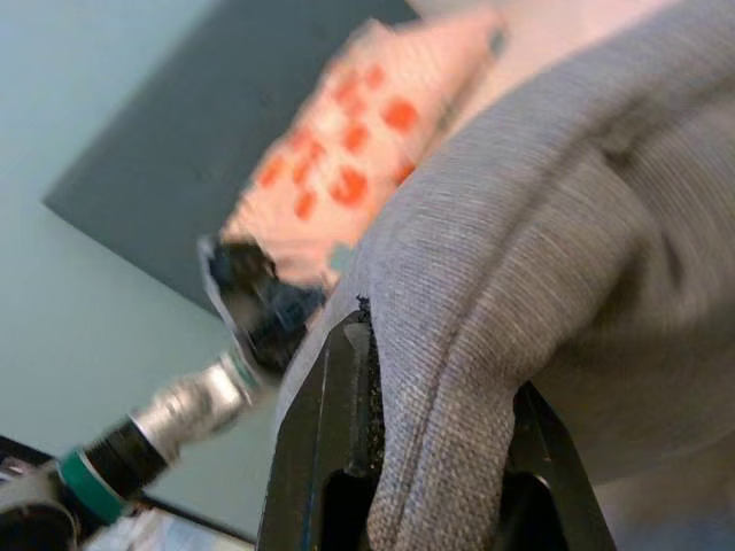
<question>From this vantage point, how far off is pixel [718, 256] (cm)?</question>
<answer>7.6 cm</answer>
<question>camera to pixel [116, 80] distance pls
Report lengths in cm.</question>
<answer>86.1 cm</answer>
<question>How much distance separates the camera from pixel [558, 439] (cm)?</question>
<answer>6.8 cm</answer>
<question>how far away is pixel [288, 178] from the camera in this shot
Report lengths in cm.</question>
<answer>90.5 cm</answer>
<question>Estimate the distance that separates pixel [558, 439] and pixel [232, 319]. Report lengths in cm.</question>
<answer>31.9 cm</answer>
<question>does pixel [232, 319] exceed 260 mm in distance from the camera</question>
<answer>yes</answer>
